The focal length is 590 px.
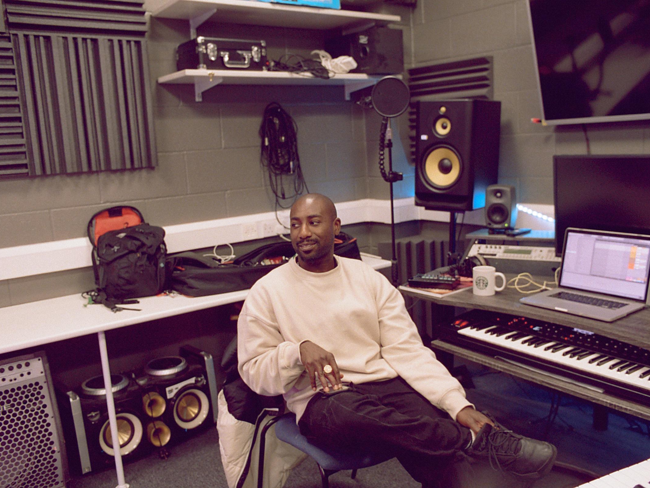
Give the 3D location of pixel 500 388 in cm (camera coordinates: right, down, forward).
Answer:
(91, 75, 300)

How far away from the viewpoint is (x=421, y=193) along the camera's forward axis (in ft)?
9.50

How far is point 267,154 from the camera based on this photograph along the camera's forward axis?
3097 millimetres

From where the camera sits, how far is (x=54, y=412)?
226 cm

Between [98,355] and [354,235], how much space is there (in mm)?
1569

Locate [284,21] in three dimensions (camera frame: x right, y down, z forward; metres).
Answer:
(-0.20, -1.13, 2.97)

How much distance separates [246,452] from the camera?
1.88 m

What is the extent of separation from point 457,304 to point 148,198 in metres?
1.54

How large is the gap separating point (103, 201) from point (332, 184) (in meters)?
1.27

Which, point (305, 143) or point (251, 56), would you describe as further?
point (305, 143)

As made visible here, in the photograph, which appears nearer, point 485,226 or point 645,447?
point 645,447

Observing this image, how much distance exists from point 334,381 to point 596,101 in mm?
1706

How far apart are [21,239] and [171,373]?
2.79 feet

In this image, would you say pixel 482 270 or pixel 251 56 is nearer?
pixel 482 270

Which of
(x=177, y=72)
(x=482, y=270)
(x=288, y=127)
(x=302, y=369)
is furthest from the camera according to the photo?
(x=288, y=127)

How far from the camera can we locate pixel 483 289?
7.06ft

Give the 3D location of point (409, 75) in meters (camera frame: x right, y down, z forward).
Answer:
(0.49, -0.97, 3.37)

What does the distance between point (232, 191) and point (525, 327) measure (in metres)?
1.65

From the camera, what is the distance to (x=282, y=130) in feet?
10.2

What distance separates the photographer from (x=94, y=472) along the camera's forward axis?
245 cm

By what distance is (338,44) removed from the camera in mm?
3148

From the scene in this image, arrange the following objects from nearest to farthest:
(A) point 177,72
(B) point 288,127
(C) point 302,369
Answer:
(C) point 302,369, (A) point 177,72, (B) point 288,127

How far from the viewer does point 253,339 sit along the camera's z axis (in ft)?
5.78
